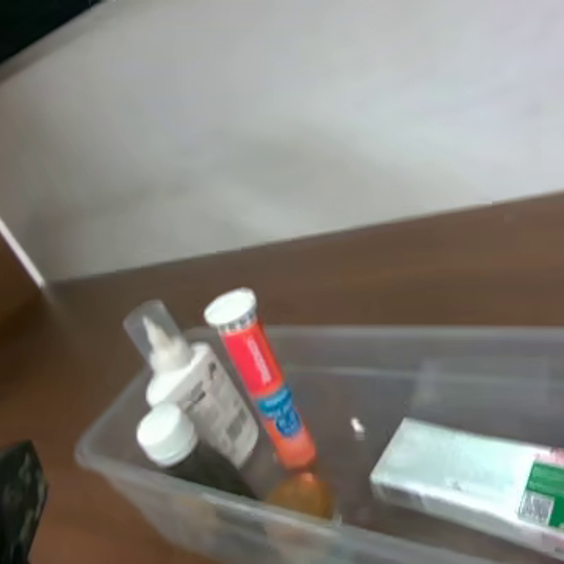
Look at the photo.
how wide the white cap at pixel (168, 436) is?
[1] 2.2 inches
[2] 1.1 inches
2
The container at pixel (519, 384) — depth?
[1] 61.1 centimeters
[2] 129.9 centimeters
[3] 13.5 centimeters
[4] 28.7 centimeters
4
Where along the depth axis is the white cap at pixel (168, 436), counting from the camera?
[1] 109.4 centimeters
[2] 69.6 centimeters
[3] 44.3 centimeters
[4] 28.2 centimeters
4
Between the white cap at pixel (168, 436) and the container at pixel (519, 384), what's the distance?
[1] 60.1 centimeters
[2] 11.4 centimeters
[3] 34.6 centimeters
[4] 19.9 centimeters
4
